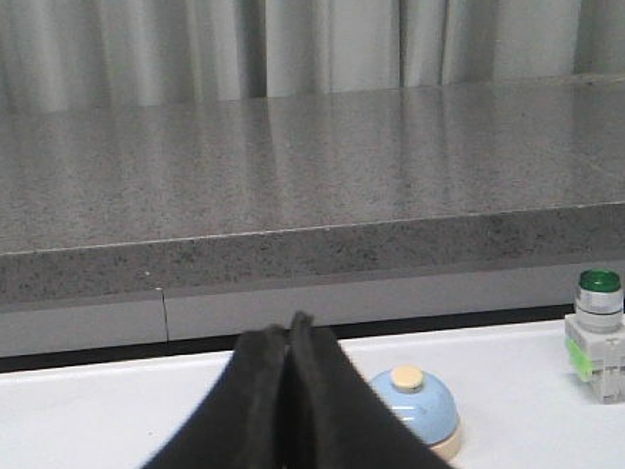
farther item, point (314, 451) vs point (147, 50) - point (147, 50)
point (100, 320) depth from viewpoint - 51.9cm
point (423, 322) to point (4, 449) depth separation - 12.8cm
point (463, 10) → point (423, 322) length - 68.8cm
